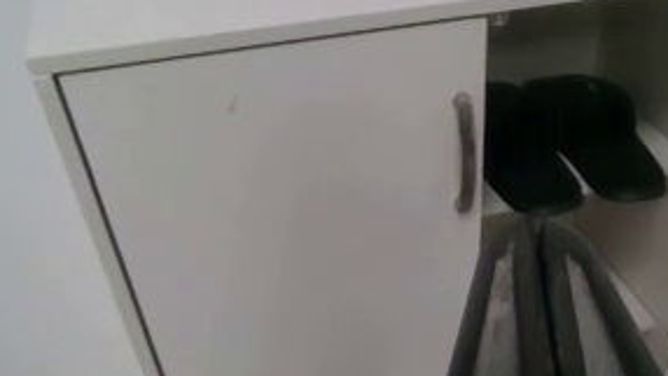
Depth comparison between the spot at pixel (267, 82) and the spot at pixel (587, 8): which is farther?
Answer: the spot at pixel (587, 8)
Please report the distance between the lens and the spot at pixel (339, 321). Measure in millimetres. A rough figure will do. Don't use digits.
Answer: six hundred thirty-eight millimetres
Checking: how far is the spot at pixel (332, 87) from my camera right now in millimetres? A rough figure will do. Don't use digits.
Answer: five hundred twenty-eight millimetres
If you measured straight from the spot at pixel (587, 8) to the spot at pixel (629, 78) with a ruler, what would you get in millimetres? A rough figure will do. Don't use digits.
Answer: ninety-nine millimetres
